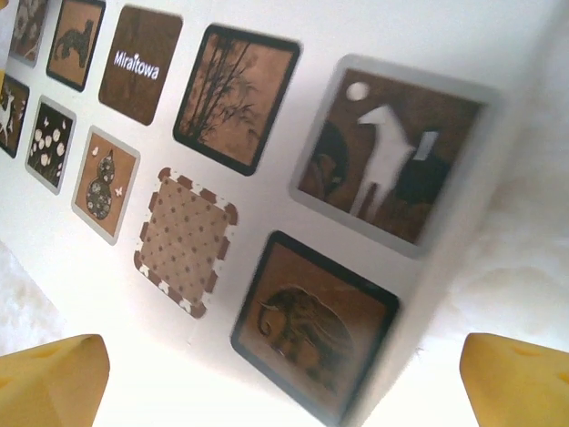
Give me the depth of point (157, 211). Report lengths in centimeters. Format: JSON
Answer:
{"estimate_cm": 12.4}
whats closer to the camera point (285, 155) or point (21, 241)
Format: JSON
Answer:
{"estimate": "point (285, 155)"}
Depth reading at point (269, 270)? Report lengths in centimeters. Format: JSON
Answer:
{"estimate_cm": 9.8}
